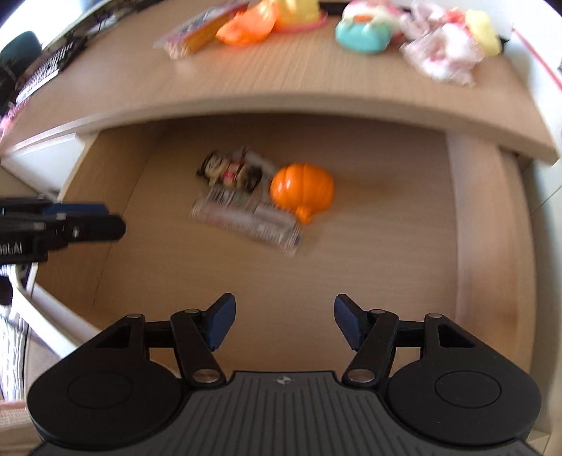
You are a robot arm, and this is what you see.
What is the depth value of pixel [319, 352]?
Roughly 22.8 cm.

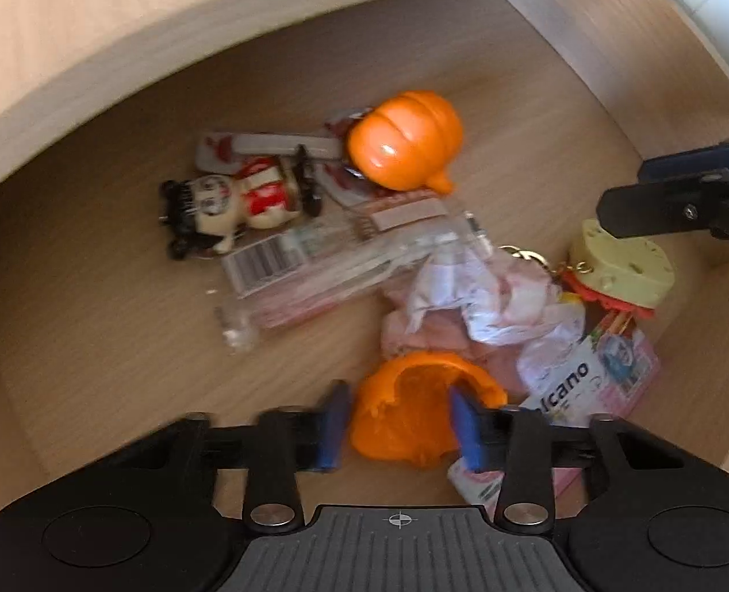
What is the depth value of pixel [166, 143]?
Roughly 18.1 cm.

